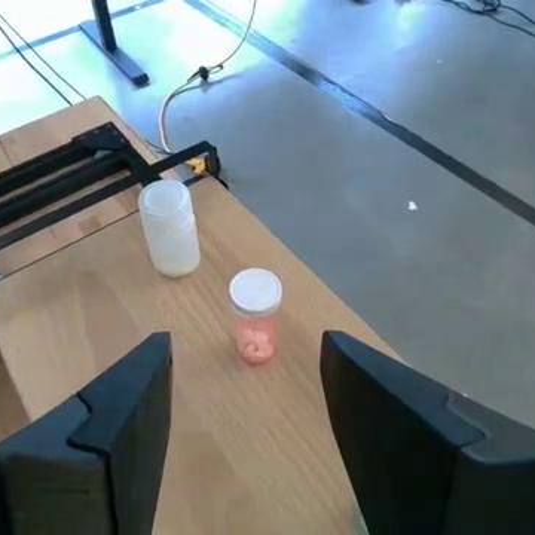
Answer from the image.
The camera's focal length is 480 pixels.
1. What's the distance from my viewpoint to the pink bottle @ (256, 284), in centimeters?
24 cm.
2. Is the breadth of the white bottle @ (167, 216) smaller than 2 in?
Yep.
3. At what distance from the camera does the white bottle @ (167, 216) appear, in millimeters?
288 mm.
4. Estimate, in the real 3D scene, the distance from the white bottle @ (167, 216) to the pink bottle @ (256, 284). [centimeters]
8 cm.
